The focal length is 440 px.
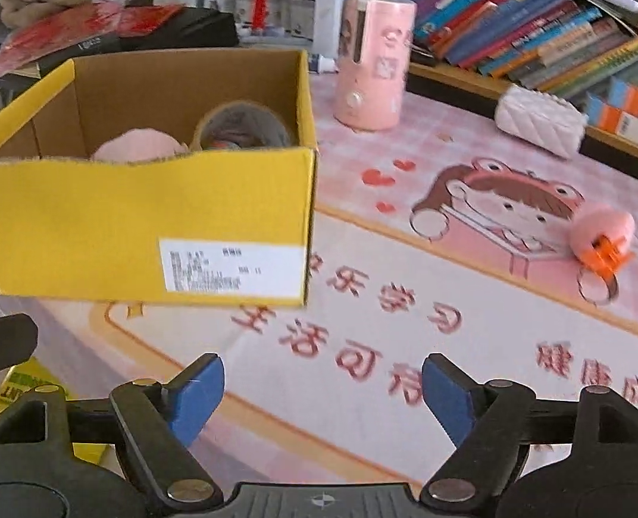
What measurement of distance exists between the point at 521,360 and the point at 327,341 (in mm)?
131

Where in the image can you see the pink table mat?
[456, 337]

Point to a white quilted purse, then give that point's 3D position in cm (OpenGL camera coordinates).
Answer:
[539,120], at (28.4, 17.8, -50.3)

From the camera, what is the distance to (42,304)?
27.3 centimetres

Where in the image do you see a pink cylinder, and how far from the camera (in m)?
(375, 63), 0.461 m

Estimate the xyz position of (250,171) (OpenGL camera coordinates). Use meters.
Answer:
(-0.035, 0.045, -0.222)

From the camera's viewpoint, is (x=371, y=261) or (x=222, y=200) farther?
(x=371, y=261)

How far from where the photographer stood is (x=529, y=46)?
1.913ft

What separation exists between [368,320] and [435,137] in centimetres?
32.0

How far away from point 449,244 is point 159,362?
0.243 metres

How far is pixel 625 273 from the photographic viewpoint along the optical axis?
0.349 metres

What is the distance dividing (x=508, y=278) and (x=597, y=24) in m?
0.504

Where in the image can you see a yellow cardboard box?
[128,218]

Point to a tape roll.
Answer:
(241, 129)

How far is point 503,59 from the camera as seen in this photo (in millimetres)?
618

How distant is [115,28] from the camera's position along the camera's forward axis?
0.705m

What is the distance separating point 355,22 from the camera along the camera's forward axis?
44.1 cm

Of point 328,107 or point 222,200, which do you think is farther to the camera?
point 328,107

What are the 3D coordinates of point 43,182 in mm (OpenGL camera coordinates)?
(-156, 43, -214)

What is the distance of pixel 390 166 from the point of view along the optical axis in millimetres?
454

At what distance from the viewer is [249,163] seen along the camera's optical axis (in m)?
0.220

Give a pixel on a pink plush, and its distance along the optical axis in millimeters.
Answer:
(137, 144), 292 millimeters

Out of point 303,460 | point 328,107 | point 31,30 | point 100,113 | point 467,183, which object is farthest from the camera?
point 31,30
